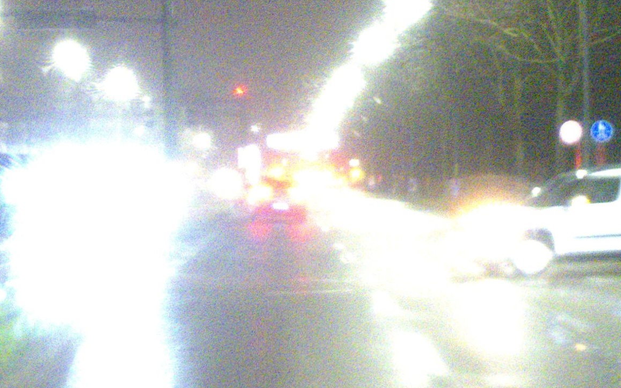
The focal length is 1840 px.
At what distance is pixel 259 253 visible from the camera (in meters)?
42.3

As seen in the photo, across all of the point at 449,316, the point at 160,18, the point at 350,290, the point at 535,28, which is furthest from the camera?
the point at 535,28

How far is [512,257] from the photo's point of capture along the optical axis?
88.2 ft

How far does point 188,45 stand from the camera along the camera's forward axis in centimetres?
4545

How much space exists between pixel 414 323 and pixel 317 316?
1210 millimetres

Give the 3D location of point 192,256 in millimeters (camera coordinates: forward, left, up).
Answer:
(42177, 2709, -1417)

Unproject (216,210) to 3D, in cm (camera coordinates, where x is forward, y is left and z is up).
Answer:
(4231, 217, -37)

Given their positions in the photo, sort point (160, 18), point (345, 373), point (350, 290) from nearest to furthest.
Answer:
point (345, 373) → point (350, 290) → point (160, 18)

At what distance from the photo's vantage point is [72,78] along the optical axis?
138 ft

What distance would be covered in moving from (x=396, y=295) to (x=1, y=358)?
9.90 meters

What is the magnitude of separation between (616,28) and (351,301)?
36.4 m

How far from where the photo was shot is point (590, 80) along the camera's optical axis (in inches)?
2076

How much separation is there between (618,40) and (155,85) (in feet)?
63.1

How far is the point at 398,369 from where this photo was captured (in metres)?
14.8

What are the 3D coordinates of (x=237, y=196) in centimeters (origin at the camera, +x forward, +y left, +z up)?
(4236, 169, -5)

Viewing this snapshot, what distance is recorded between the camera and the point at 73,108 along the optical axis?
4199 cm

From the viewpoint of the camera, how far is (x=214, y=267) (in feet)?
139

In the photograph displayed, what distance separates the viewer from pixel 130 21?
45527 millimetres

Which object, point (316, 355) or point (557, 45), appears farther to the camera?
point (557, 45)

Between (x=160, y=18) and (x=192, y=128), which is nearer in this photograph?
(x=192, y=128)

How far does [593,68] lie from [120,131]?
66.8 ft

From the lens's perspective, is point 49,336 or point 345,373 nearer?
point 345,373

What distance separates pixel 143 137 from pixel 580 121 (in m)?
15.9
